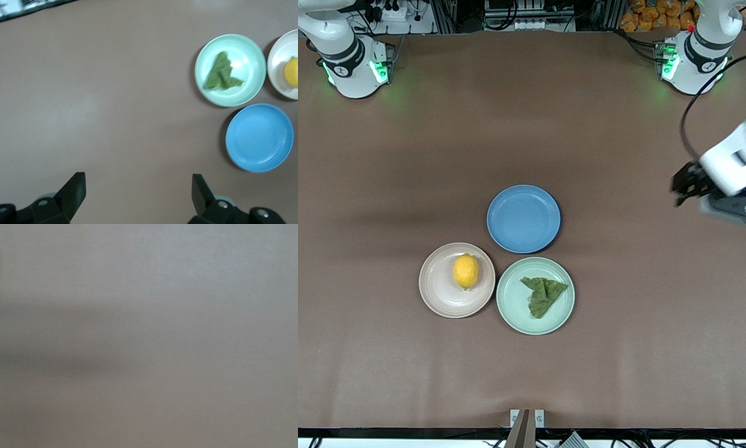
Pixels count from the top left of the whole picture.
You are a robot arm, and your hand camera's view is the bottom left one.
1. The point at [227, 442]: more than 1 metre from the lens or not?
No
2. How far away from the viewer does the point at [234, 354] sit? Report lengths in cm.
57.9
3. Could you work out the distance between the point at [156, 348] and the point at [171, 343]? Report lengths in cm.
2.8
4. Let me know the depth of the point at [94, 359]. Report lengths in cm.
57.0
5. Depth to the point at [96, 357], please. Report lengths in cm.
56.9
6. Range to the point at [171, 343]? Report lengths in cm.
57.0
